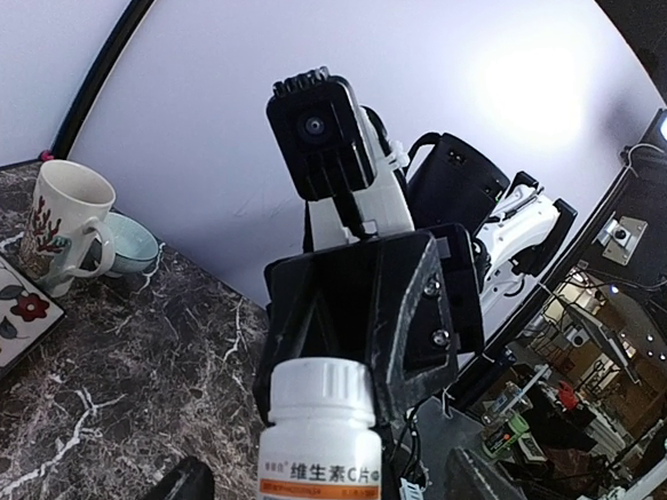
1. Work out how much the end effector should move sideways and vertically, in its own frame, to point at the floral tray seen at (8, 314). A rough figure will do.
Left: 0.32 meters, down: 0.08 meters.
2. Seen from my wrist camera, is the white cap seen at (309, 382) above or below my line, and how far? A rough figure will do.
Up: 0.02 meters.
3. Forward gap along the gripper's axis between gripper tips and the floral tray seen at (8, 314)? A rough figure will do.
0.20 meters.
